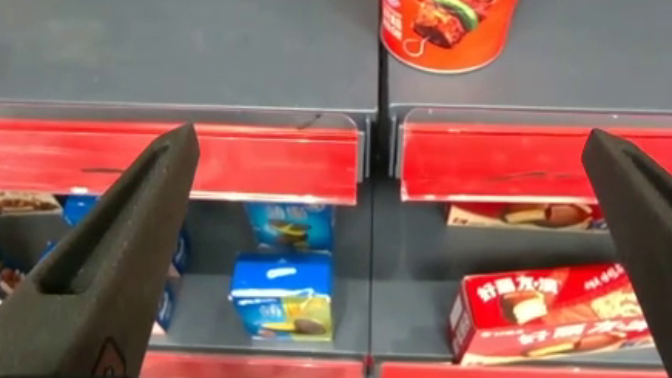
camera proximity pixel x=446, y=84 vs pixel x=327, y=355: pixel x=446, y=84
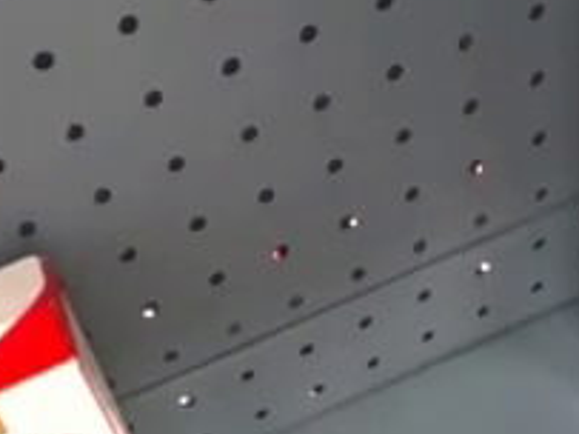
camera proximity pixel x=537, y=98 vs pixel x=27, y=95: pixel x=27, y=95
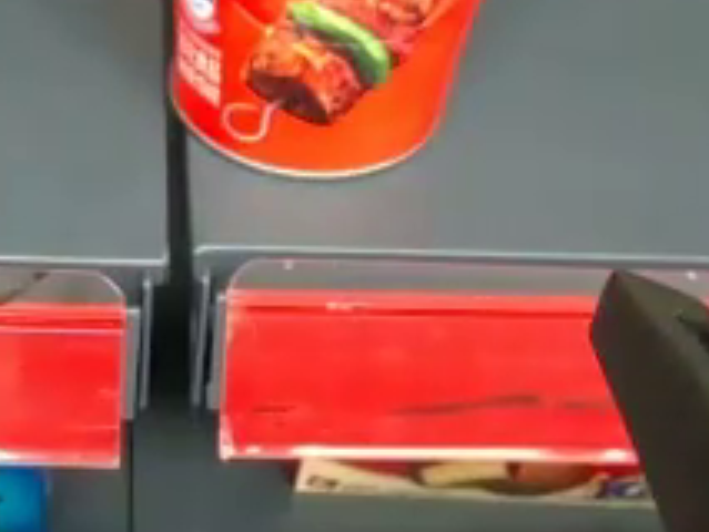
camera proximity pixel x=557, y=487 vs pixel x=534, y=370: pixel x=534, y=370
